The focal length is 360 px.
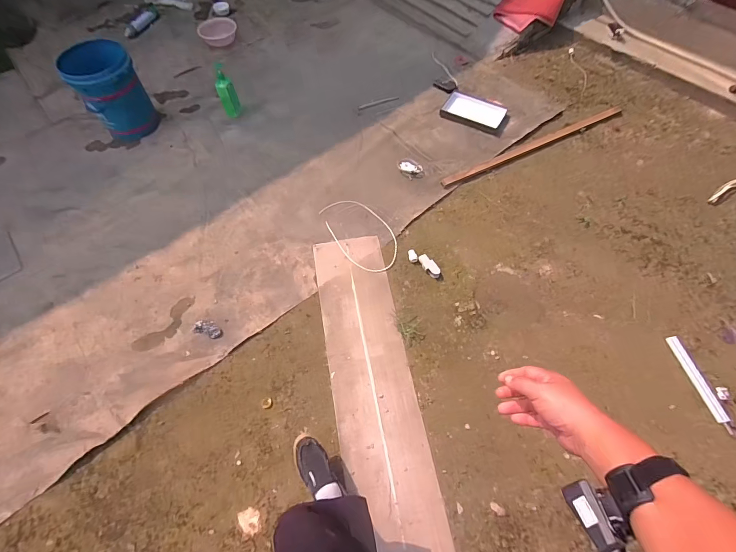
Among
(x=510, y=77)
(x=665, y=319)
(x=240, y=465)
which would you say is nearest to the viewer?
(x=240, y=465)

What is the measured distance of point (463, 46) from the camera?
85.94 inches

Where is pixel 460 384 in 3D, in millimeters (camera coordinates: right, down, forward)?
(327, 388, 1265)

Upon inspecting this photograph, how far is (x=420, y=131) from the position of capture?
1.83 metres

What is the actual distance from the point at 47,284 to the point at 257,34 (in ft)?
5.93

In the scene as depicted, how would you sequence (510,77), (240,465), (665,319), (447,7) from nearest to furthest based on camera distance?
(240,465), (665,319), (510,77), (447,7)

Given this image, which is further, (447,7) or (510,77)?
(447,7)

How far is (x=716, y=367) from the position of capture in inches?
49.09

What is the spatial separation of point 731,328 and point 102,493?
2.22m

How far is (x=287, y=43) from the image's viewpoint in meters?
2.12

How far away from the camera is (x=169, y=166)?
1.70 meters

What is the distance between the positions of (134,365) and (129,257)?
54.4cm

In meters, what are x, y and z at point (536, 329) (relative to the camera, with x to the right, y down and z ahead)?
(0.641, 0.203, 1.350)

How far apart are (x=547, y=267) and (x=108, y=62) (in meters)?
2.04

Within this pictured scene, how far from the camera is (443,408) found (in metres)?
1.23

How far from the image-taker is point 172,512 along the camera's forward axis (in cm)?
108.6

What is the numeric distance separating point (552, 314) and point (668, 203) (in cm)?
83.0

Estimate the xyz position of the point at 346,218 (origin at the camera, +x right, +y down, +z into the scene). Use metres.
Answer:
(-0.096, -0.257, 1.596)

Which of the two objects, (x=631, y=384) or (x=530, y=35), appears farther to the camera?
(x=530, y=35)

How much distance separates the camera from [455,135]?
1801 mm

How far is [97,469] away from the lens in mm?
1141

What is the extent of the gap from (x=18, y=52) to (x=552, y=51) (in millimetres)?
3053
